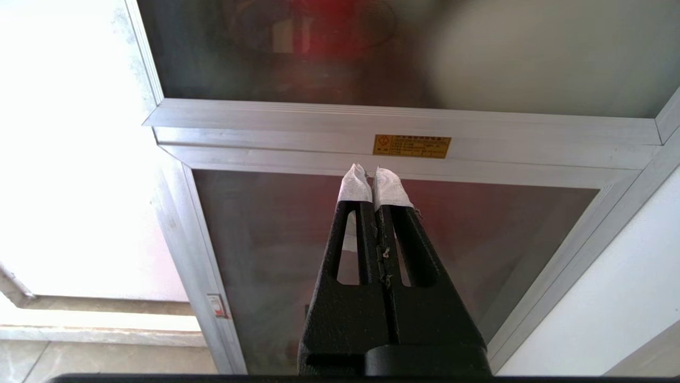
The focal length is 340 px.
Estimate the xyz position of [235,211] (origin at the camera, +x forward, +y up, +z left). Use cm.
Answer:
(47.1, -2.6, 14.7)

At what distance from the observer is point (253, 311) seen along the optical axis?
0.648 metres

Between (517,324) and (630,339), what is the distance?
21.3cm

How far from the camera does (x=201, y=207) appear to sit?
0.473m

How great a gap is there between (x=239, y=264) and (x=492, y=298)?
0.440 meters

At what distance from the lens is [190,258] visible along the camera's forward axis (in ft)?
1.802

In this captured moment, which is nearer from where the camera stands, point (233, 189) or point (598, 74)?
point (598, 74)

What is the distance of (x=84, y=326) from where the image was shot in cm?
102.7

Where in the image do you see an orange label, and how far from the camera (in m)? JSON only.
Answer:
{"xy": [411, 145], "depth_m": 0.391}

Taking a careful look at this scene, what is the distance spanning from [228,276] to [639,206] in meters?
0.616

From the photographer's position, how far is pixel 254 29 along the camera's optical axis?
1.049ft

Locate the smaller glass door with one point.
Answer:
(255,239)

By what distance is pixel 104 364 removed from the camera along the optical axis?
1.037 metres

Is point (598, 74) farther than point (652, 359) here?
No

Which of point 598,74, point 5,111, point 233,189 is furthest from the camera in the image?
point 5,111

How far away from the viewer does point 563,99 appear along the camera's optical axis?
36.3cm

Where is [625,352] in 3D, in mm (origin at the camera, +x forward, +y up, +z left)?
(477, -225, -400)

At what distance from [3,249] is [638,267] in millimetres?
1300

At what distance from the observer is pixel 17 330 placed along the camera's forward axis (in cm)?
103.8
